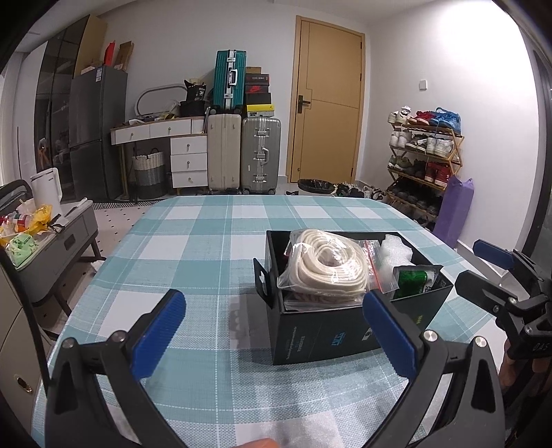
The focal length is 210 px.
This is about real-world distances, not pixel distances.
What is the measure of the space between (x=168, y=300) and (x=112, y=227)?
5.328 feet

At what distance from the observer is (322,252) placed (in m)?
0.173

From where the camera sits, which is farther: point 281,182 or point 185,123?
point 281,182

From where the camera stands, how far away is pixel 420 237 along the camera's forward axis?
1.337 ft

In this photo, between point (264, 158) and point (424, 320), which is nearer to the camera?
point (424, 320)

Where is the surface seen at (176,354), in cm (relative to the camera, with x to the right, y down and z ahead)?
(-8.9, 11.3, 15.2)

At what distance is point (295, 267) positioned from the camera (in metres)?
0.155

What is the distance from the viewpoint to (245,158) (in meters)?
1.798

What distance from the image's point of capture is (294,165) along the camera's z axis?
2396 mm

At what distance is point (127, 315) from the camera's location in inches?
6.96

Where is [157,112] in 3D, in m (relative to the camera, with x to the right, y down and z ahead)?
(-1.221, -1.211, 1.702)

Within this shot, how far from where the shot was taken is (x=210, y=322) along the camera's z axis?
19.4 cm

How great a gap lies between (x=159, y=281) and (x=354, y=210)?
480 millimetres

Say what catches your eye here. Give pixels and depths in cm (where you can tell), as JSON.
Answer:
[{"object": "fridge", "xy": [92, 134]}, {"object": "door", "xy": [328, 114], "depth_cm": 216.2}, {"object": "table", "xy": [206, 241], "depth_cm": 33.8}, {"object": "shoe rack", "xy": [424, 161], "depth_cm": 132.3}, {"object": "low grey cabinet", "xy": [59, 237]}, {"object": "black box", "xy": [320, 336], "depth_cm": 14.1}]

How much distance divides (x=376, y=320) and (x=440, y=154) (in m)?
1.548

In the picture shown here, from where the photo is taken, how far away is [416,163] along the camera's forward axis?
138.9 cm

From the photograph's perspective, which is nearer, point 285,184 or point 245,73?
point 245,73

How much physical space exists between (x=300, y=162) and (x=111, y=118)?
2183 millimetres
